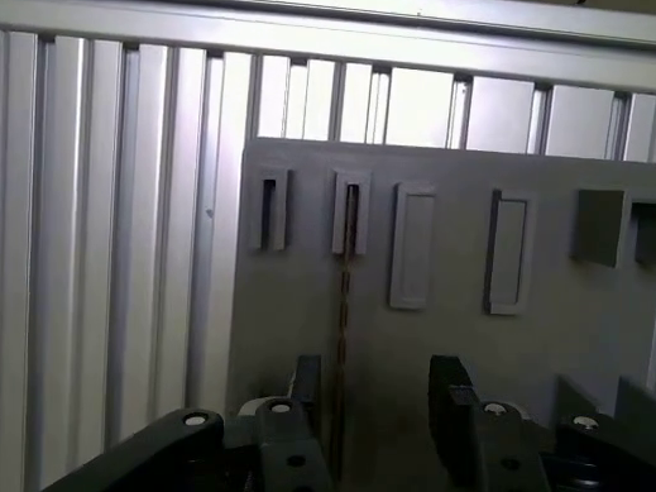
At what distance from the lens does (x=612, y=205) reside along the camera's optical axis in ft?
0.67

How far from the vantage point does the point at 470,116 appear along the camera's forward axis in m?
0.24

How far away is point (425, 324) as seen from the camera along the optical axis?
24.1cm

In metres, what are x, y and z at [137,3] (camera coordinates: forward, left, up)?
(0.234, 0.090, 0.115)

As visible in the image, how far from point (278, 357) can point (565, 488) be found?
0.521 ft

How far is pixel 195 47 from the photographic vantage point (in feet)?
0.77

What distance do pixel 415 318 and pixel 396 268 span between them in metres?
0.03

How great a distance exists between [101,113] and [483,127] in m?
0.18

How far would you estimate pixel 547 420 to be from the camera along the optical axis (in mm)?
248

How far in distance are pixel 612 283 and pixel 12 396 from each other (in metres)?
0.30

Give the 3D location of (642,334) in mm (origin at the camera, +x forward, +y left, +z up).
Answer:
(243, -156, -44)

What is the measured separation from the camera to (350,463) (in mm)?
247

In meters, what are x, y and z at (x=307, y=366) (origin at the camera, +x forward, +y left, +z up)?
(0.146, 0.006, -0.035)

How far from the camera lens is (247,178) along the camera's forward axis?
23.3 cm

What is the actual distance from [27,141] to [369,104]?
0.17 meters

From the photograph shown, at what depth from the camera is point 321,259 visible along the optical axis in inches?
9.32

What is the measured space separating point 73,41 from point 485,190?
206 millimetres

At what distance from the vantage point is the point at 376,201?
23.2 centimetres
